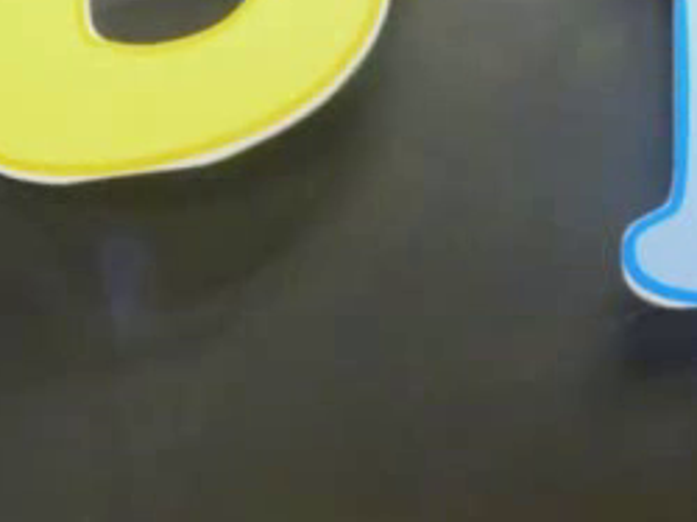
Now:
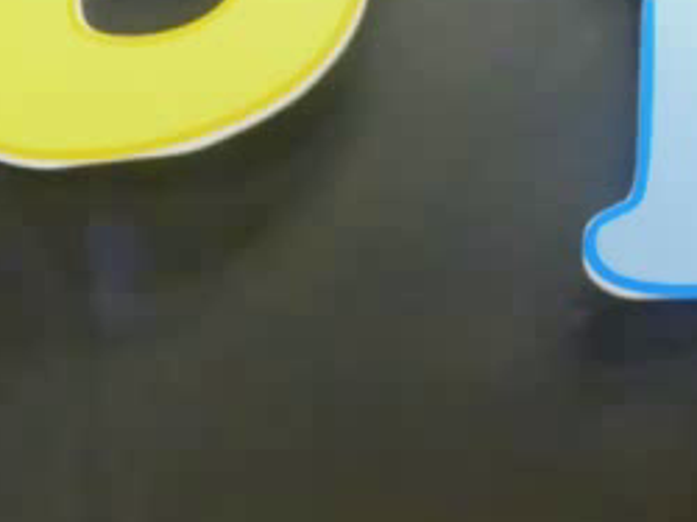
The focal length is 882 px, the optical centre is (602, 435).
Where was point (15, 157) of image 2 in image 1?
[26, 173]
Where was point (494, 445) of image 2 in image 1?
[533, 460]
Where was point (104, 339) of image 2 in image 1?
[124, 358]
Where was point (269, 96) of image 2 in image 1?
[289, 104]
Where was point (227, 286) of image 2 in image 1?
[251, 301]
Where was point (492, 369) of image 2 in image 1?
[529, 383]
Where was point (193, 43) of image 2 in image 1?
[209, 50]
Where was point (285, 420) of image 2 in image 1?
[316, 438]
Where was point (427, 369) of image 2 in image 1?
[463, 384]
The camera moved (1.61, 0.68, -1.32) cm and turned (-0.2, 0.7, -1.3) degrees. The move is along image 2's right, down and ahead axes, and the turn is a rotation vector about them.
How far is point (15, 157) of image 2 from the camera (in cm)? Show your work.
In image 1: (26, 173)
Lens distortion: too large to triangulate
Estimated depth: about 39.2 cm
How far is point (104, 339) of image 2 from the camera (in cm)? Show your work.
In image 1: (124, 358)
Lens distortion: too large to triangulate
Estimated depth: about 44.6 cm
